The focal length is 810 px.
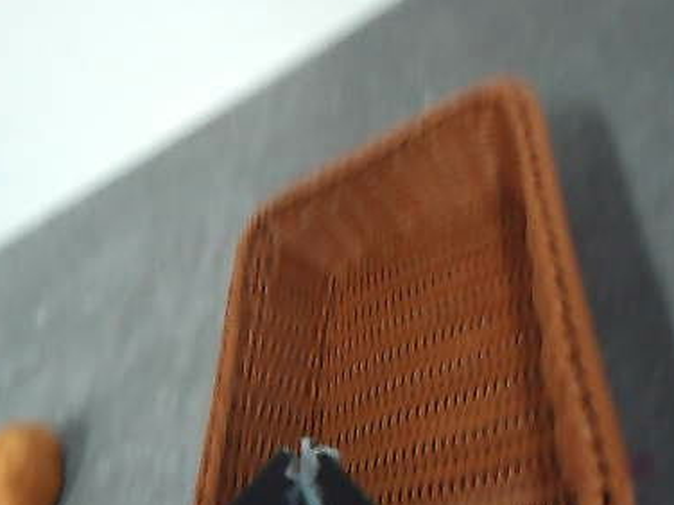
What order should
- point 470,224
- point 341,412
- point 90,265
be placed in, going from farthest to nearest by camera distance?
1. point 90,265
2. point 470,224
3. point 341,412

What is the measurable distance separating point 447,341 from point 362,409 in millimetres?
55

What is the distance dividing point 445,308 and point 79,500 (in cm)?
28.4

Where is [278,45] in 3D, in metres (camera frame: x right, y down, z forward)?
(-0.053, -0.188, 0.751)

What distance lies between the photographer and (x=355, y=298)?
47.1 cm

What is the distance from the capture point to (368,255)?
485mm

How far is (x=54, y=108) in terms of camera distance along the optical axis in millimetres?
798

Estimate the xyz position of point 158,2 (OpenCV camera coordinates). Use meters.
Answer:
(-0.156, -0.217, 0.721)

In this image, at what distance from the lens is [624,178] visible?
0.420 m

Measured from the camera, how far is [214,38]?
0.745 m

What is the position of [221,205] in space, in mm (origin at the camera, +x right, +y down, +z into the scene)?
(-94, -39, 658)

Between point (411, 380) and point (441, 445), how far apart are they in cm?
4.5

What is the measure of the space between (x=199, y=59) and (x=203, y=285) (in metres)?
0.262

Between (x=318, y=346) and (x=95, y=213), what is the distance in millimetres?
426

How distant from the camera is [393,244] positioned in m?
0.479

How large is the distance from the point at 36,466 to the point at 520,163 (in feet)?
1.236

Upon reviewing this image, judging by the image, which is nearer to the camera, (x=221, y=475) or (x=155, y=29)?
(x=221, y=475)

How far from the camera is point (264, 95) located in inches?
29.06

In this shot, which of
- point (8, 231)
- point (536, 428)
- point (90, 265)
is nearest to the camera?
point (536, 428)

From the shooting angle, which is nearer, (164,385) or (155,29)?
(164,385)

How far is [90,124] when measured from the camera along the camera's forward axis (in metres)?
0.811

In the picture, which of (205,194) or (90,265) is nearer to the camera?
(205,194)

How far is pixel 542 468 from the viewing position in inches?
13.10
